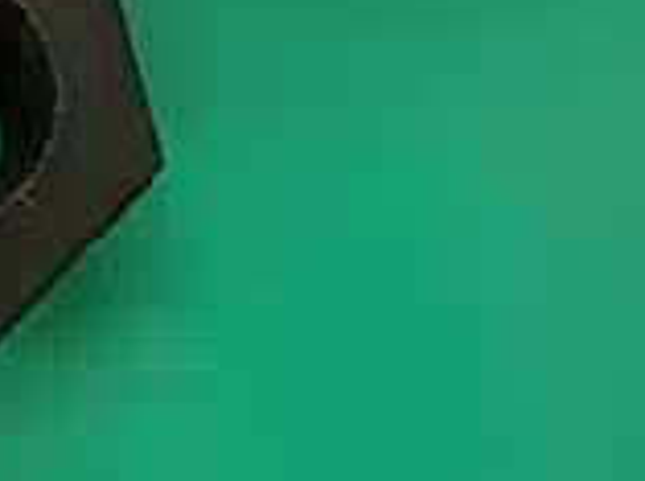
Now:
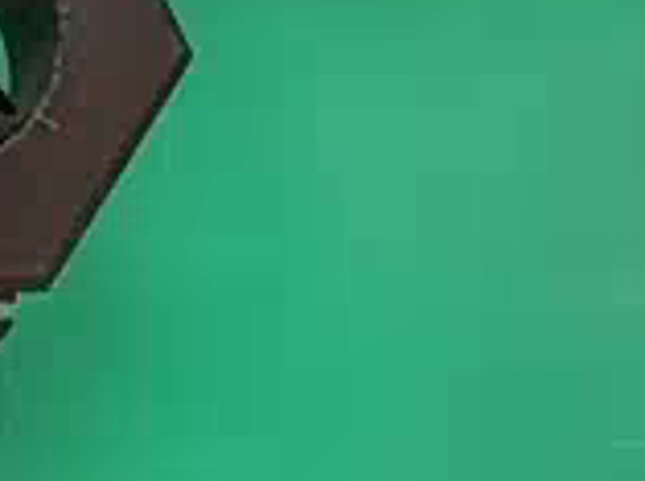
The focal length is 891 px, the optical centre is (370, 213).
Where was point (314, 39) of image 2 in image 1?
[477, 47]
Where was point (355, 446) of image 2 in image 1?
out of view
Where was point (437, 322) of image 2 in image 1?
[603, 359]
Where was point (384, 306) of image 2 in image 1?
[547, 341]
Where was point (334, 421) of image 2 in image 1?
[492, 466]
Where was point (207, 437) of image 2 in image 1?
out of view
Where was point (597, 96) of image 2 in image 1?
out of view
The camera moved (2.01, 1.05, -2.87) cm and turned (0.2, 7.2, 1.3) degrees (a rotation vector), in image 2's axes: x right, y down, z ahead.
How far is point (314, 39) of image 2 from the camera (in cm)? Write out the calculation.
In image 1: (477, 47)
Lens distortion: small
With the camera's turn undone = (477, 47) rotated by (-0.2, -7.2, -1.3) degrees = (361, 50)
Parallax in x = 361 - 314 = 47 px
Pixels from centre = 361 - 370 = -9 px
Depth = (focal length × move right - pixels from centre × move ahead) / parallax = (891 × 2.01 - (-9) × (-2.87)) / 47 = (1790.91 - 25.83) / 47 = 1765.08 / 47 = 37.6 cm
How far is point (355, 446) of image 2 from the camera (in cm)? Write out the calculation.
In image 1: out of view, so can't triangulate
Estimated depth ≈ 36.8 cm
